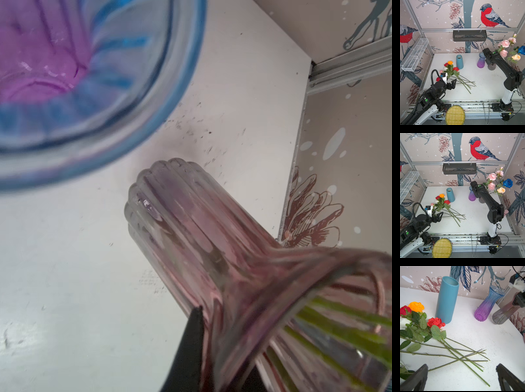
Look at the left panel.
Measured from the camera, the closer of pixel (241, 116) and pixel (347, 111) is pixel (241, 116).
Measured from the camera, the closer of pixel (347, 177) and pixel (33, 219) is pixel (33, 219).
Measured from the camera, the closer of pixel (57, 15) and pixel (366, 123) is pixel (57, 15).
